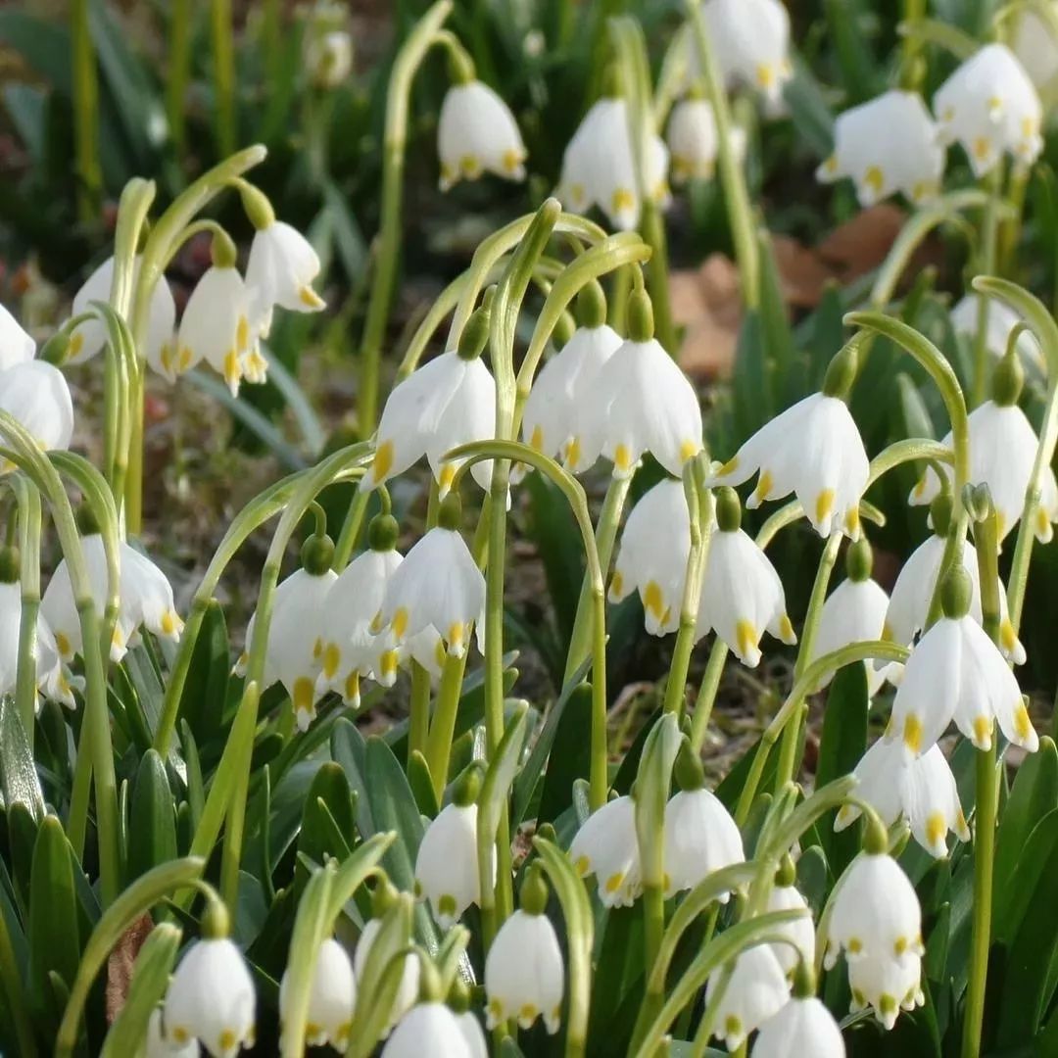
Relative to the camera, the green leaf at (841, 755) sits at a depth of 57.8 cm.
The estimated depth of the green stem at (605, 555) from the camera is 55.0 cm.
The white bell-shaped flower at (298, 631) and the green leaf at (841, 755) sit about 11.2 cm from each other.
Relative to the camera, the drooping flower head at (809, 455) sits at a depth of 51.2 cm.
